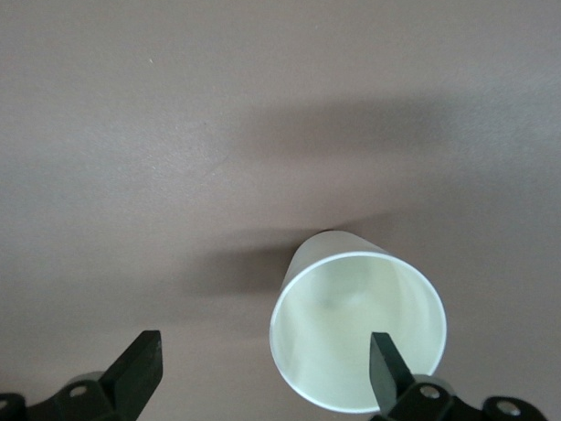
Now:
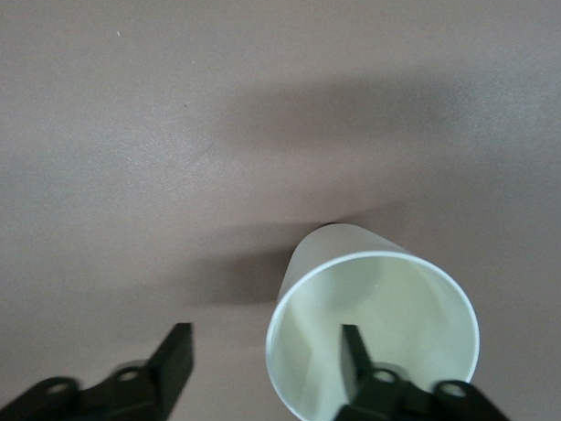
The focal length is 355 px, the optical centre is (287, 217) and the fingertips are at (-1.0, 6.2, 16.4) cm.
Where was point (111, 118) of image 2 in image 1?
[140, 132]
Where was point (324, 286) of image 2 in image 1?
[318, 284]
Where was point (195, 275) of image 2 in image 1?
[207, 271]
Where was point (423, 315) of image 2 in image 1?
[400, 312]
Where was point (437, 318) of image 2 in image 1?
[412, 316]
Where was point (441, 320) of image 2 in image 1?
[415, 318]
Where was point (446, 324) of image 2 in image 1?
[419, 322]
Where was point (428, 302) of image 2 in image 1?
[406, 300]
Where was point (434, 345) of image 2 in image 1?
[407, 340]
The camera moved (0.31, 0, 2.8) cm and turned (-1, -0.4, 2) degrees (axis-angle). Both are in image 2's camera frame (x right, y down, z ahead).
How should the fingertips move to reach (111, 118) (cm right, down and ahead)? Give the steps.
In image 1: (140, 132)
Lens distortion: small
With the camera's turn undone = (140, 132) rotated by (1, 0.4, -2) degrees = (139, 131)
Disparity in x = 139 - 111 = 28 px
Pixels from centre = 139 - 287 = -148 px
Depth = (focal length * move right - pixels from centre * move ahead) / disparity = (355 * 0.31 - (-148) * 2.8) / 28 = (110.05 - (-414.4)) / 28 = 524.45 / 28 = 18.7 cm
Right of the camera = (x - centre x) * depth / focal length = (111 - 287) * 18.7 / 355 = -9.3 cm
Down from the camera = (y - centre y) * depth / focal length = (118 - 217) * 18.7 / 355 = -5.2 cm
Offset = (right, down, depth) - fingertips = (-9.3, -5.2, 18.7) - (-1.0, 6.2, 16.4) = (-8.3, -11.4, 2.3) cm
Between the fingers? no
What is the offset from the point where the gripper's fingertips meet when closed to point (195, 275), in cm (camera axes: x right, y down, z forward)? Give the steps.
In image 1: (207, 271)
Lens distortion: small, but the point shifts too little to triangulate reliably
Estimated depth ~ 20.7 cm
Right of the camera = (x - centre x) * depth / focal length = (195 - 287) * 20.7 / 355 = -5.4 cm
Down from the camera = (y - centre y) * depth / focal length = (275 - 217) * 20.7 / 355 = 3.4 cm
Offset = (right, down, depth) - fingertips = (-5.4, 3.4, 20.7) - (-1.0, 6.2, 16.4) = (-4.4, -2.8, 4.3) cm
Between the fingers? no
